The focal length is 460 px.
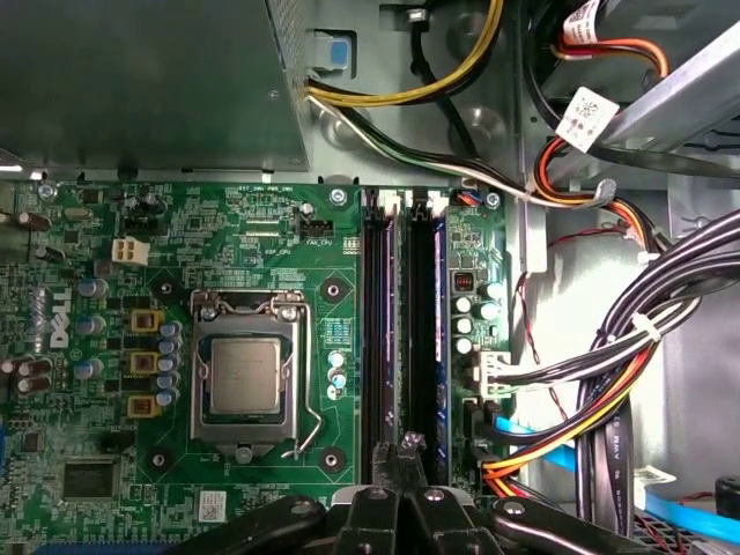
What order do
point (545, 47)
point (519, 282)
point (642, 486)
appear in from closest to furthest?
1. point (642, 486)
2. point (545, 47)
3. point (519, 282)

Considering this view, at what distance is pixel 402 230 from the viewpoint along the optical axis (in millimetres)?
209

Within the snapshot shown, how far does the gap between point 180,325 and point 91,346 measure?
41mm

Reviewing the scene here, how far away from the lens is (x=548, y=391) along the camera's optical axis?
214 mm

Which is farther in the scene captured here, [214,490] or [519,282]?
[519,282]

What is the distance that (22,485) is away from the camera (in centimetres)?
19.6

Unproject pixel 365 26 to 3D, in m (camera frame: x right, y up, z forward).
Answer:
(-0.001, 0.132, 0.233)

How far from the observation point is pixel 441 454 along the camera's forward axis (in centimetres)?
18.4

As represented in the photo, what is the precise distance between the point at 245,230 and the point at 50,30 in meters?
0.106

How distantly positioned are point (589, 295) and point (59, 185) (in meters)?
0.259

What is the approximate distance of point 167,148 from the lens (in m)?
0.194

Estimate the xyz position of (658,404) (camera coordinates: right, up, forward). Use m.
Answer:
(0.146, -0.061, 0.229)

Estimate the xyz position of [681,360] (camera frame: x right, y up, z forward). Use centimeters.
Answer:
(16.0, -3.9, 23.2)

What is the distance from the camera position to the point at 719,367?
0.233m

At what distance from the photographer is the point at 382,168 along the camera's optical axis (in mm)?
225

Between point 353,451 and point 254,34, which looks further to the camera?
point 353,451

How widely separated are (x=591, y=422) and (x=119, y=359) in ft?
0.636

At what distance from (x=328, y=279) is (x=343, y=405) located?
5.7 centimetres

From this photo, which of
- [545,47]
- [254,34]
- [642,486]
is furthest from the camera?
[545,47]

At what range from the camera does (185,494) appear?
0.650 feet

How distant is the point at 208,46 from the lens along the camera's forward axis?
12.2cm

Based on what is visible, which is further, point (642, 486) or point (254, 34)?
point (642, 486)

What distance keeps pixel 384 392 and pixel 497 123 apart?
0.473 feet
